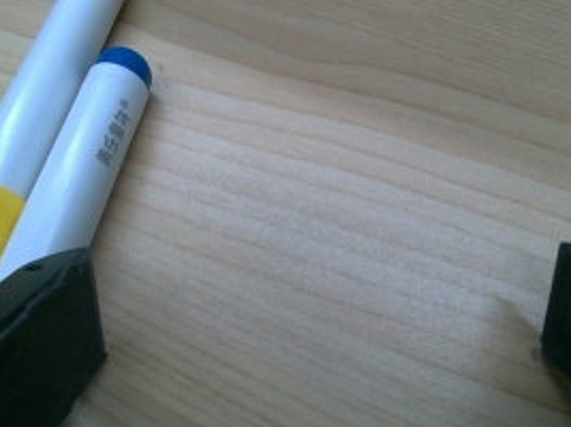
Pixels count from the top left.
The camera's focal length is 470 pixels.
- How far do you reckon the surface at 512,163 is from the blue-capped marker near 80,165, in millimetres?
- Looks like 103 millimetres.
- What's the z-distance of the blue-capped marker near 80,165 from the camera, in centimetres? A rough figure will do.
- About 10 centimetres.
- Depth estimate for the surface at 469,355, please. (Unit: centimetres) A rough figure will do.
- I'd say 9 centimetres.
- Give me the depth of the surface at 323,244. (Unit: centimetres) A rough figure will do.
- 11 centimetres from the camera.
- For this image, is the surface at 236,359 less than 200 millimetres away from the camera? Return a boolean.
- True
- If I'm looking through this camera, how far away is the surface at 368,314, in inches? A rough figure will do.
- About 4 inches from the camera.
